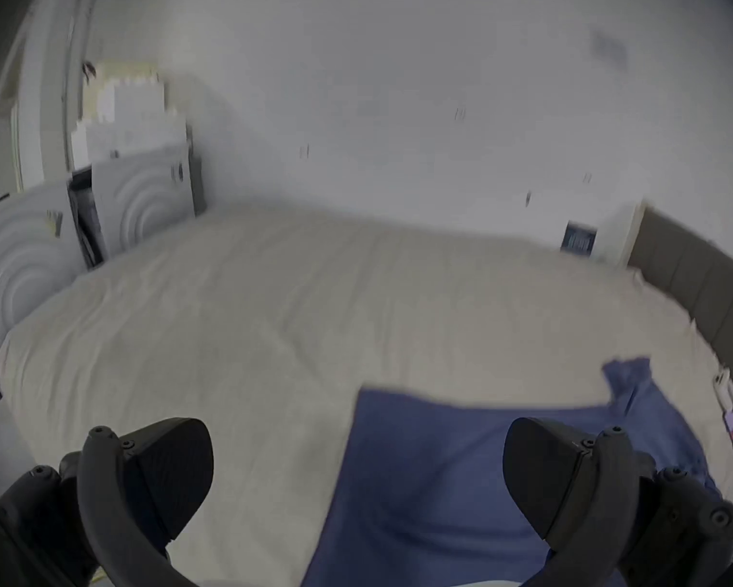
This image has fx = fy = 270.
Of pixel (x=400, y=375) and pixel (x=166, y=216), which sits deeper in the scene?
Looks like pixel (x=166, y=216).
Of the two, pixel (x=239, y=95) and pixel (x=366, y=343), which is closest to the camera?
Should be pixel (x=366, y=343).
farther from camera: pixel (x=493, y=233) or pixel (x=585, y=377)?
That's pixel (x=493, y=233).
